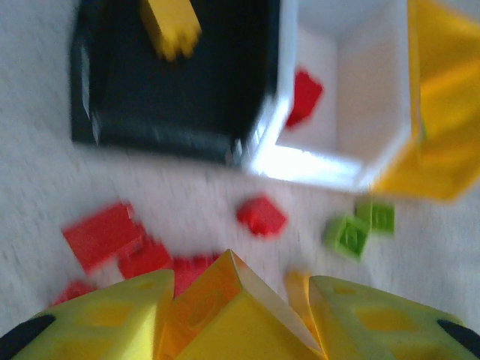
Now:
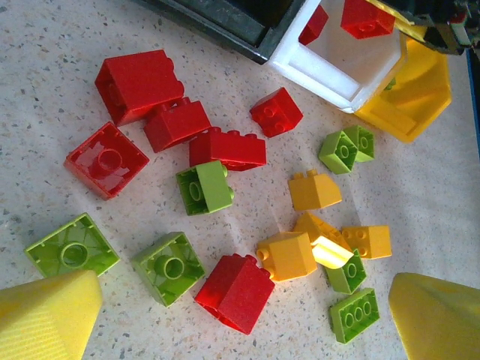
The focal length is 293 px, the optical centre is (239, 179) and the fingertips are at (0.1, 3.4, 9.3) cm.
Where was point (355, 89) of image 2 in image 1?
[357, 171]
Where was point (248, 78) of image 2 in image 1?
[234, 176]
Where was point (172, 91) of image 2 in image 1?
[130, 236]
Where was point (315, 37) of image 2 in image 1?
[305, 115]
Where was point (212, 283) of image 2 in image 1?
out of view
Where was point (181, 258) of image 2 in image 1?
out of view
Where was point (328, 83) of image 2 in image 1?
[322, 173]
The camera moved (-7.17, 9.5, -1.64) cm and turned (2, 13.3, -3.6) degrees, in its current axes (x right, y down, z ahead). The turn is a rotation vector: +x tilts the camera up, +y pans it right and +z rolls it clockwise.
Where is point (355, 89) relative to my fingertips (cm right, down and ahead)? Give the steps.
Match in image 1: (357, 171)
Lens distortion: small
With the camera's turn undone = (357, 171) rotated by (-2, -13.3, 3.6) degrees = (283, 186)
Shift in y = 186 - 89 = 97 px
Pixels from centre = 186 - 179 = 7 px
Depth = (focal length · move down - pixels from centre · move ahead) / shift = (293 · 9.5 - 7 · (-1.64)) / 97 = (2783.5 - (-11.48)) / 97 = 2794.98 / 97 = 28.8 cm
Right of the camera = (x - centre x) · depth / focal length = (355 - 239) · 28.8 / 293 = 11.4 cm
Down from the camera = (y - centre y) · depth / focal length = (89 - 179) · 28.8 / 293 = -8.8 cm
From the fingertips = (right, down, depth) - fingertips = (11.4, -8.8, 28.8) - (0.1, 3.4, 9.3) = (11.3, -12.2, 19.5) cm
Between the fingers? no
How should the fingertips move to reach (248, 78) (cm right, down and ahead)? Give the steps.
Match in image 1: (234, 176)
Lens distortion: small
With the camera's turn undone = (234, 176) rotated by (-2, -13.3, 3.6) degrees = (164, 184)
Shift in y = 184 - 78 = 106 px
Pixels from centre = 184 - 179 = 5 px
Depth = (focal length · move down - pixels from centre · move ahead) / shift = (293 · 9.5 - 5 · (-1.64)) / 106 = (2783.5 - (-8.2)) / 106 = 2791.7 / 106 = 26.3 cm
Right of the camera = (x - centre x) · depth / focal length = (248 - 239) · 26.3 / 293 = 0.8 cm
Down from the camera = (y - centre y) · depth / focal length = (78 - 179) · 26.3 / 293 = -9.1 cm
From the fingertips = (right, down, depth) - fingertips = (0.8, -9.1, 26.3) - (0.1, 3.4, 9.3) = (0.7, -12.5, 17.0) cm
Between the fingers? no
